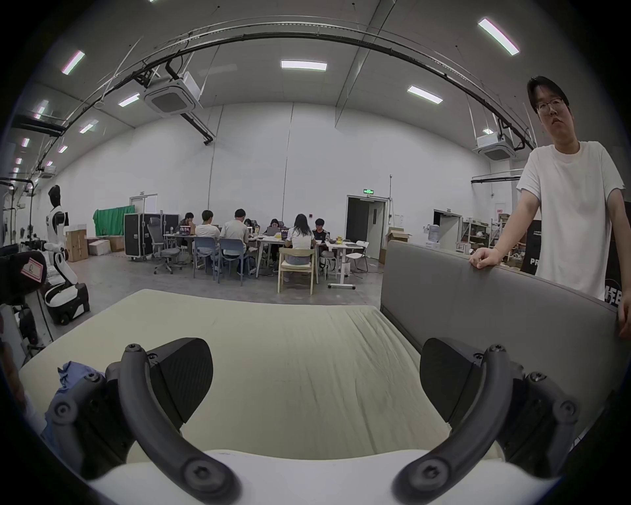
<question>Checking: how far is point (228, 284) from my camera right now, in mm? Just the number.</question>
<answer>3023</answer>
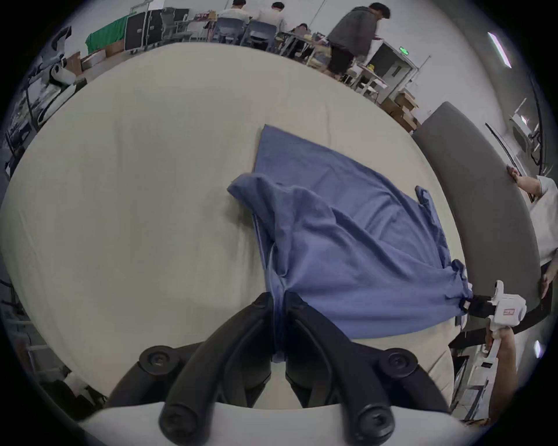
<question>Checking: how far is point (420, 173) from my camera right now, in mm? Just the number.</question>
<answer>563</answer>
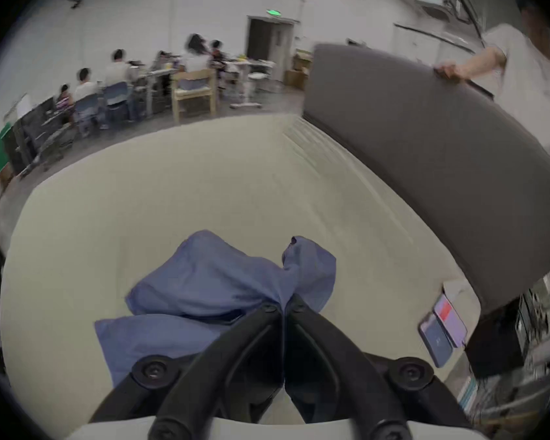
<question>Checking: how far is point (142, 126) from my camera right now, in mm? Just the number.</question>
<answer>1971</answer>
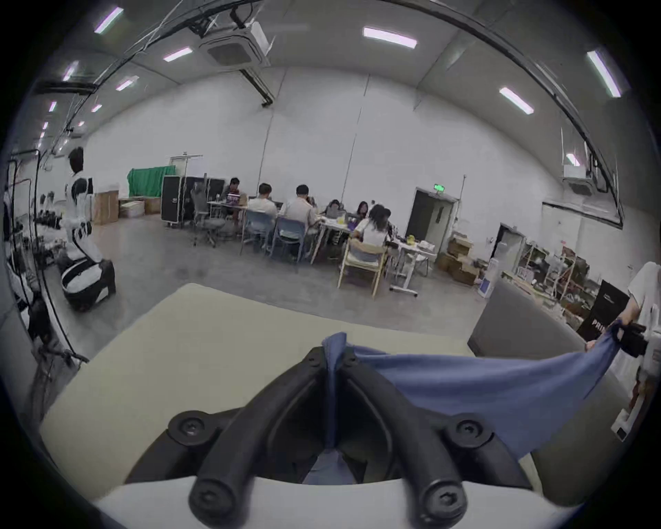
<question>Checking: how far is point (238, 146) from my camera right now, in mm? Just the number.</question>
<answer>5028</answer>
